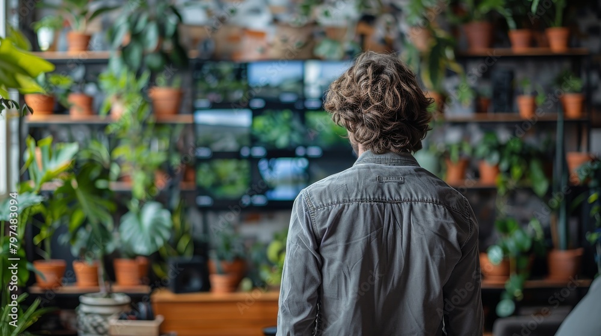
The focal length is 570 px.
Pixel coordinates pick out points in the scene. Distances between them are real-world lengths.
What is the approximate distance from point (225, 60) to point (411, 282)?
128 inches

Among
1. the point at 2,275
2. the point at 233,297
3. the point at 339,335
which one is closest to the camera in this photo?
the point at 339,335

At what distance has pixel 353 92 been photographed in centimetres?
128

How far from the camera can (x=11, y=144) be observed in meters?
3.98

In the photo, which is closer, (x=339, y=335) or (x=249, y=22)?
(x=339, y=335)

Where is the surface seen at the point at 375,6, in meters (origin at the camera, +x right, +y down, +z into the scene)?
(0.55, -1.20, 4.21)

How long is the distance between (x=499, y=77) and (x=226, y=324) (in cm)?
259

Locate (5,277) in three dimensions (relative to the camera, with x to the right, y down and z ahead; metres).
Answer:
(-1.32, 0.49, 2.56)

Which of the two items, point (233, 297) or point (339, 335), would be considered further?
point (233, 297)

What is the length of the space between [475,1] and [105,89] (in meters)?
2.69

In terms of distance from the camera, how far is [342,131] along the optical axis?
3959 millimetres

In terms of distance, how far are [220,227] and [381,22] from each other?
1934 mm

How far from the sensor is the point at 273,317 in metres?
3.88

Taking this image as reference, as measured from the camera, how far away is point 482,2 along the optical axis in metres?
3.90

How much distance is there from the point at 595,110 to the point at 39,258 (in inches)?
166

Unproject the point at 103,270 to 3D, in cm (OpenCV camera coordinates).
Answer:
(-130, 68, 377)

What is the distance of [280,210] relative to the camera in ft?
14.0

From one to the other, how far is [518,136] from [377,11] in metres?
1.40

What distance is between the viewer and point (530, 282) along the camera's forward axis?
3896 mm

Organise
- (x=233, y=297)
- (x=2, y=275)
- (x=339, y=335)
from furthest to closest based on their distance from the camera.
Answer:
(x=233, y=297), (x=2, y=275), (x=339, y=335)

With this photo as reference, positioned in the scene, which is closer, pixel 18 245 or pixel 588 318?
pixel 588 318

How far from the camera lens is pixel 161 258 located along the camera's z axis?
13.9 ft

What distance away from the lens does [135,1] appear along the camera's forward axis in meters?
4.12
